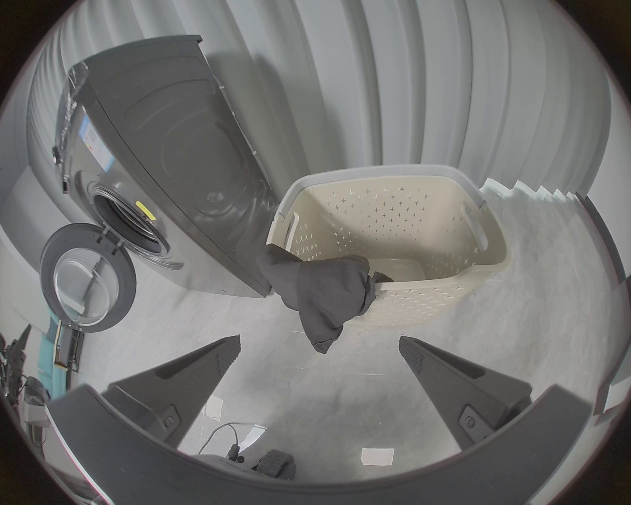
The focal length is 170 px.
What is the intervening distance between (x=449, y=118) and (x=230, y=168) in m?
0.81

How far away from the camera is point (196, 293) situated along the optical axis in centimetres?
74.5

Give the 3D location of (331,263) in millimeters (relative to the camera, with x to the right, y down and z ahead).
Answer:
(21, 16, 229)

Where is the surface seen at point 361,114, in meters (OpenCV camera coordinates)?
(0.167, -0.504, 0.512)

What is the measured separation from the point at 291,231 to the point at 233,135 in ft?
1.25

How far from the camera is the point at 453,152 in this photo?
0.54 meters

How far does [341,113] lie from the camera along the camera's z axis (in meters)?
0.55

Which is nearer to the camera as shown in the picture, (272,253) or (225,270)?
(272,253)

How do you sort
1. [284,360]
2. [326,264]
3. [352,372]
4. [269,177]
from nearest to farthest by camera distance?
[326,264] → [352,372] → [284,360] → [269,177]

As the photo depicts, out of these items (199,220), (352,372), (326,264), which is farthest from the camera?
(352,372)

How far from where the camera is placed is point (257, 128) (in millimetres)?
554

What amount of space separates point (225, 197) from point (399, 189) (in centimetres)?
44.7

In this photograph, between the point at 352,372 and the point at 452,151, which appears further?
the point at 452,151

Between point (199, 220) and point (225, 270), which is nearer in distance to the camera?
point (199, 220)

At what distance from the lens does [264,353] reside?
0.51m

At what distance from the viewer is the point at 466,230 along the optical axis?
27.5 cm

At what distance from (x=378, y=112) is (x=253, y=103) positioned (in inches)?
18.83

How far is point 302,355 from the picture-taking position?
47.5cm

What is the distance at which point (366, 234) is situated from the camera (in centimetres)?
49.6

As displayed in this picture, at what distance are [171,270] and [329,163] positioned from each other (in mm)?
823

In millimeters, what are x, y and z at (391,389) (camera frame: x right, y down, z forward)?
(203, 370, 357)

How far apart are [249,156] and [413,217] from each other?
1.805ft

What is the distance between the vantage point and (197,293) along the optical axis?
739 mm
